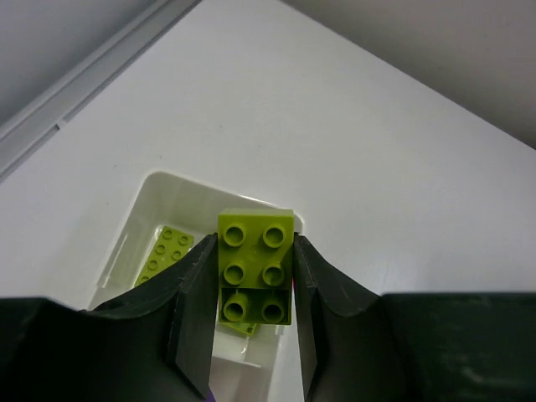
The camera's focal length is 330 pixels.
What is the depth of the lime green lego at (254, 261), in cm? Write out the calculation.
Physical size: about 4.9 cm
Endpoints: (253, 322), (256, 209)
Size in the image = sqrt((256 - 253)^2 + (322 - 209)^2) = 113 px
Depth = focal length * physical size / size in the image = 330 * 4.9 / 113 = 14.3 cm
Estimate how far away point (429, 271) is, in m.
0.402
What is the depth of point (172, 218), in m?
0.332
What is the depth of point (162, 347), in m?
0.066
